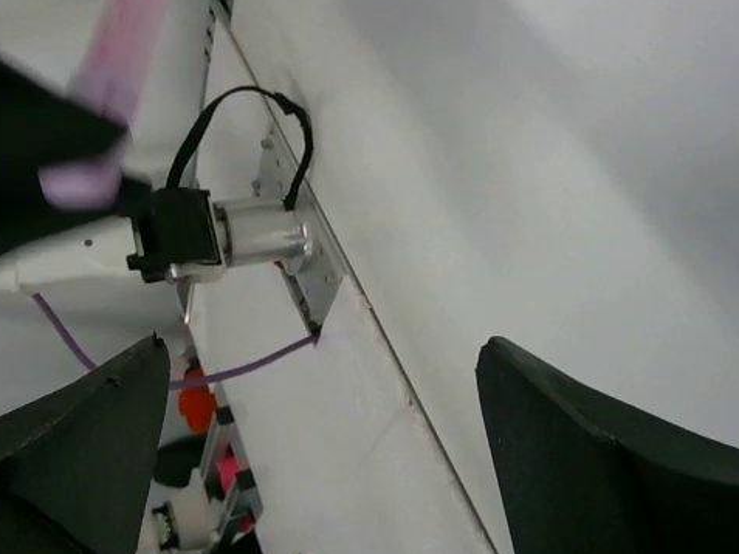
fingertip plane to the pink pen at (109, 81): 99 mm.
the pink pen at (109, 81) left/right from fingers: Left 72 mm.
